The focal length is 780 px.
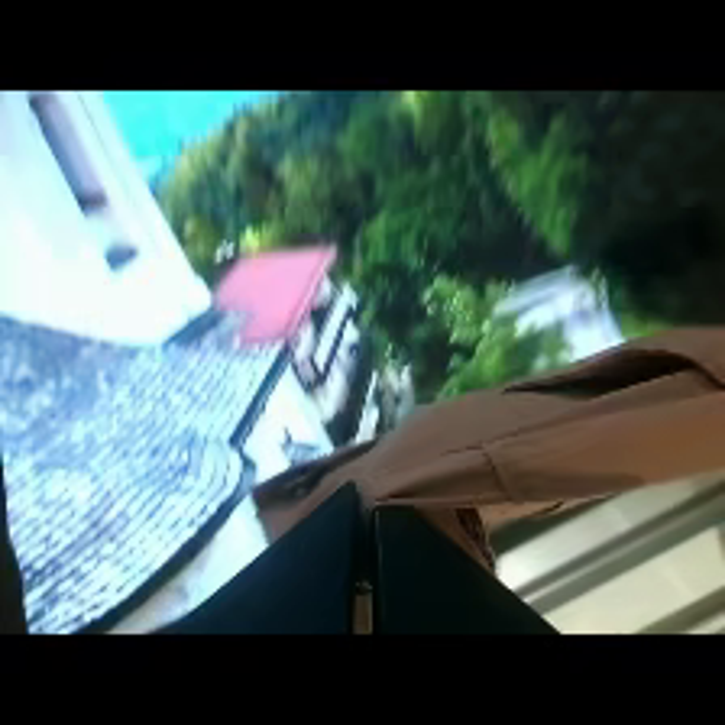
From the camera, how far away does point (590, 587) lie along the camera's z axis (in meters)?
0.517

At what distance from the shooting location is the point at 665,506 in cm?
51.9

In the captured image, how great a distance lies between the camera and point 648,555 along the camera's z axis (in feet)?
1.699

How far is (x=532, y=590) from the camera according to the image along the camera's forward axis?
519 mm

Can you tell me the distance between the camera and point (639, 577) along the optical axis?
51.7 centimetres
